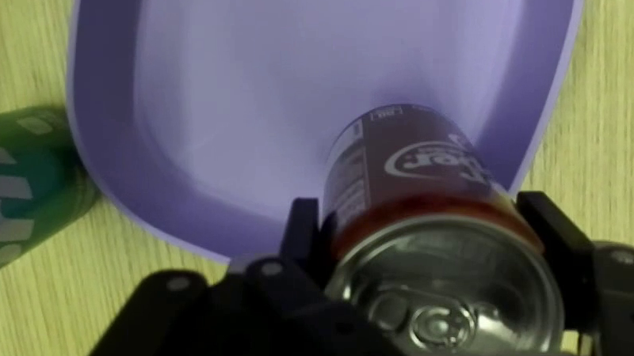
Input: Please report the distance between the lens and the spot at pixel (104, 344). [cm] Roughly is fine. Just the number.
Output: 10
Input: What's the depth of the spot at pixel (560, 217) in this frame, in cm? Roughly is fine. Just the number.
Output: 15
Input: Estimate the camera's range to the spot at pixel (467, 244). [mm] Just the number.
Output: 131
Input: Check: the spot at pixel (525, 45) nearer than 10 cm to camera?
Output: no
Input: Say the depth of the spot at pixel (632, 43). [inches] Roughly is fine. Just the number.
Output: 9
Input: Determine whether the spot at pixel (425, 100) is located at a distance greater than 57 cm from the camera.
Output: no
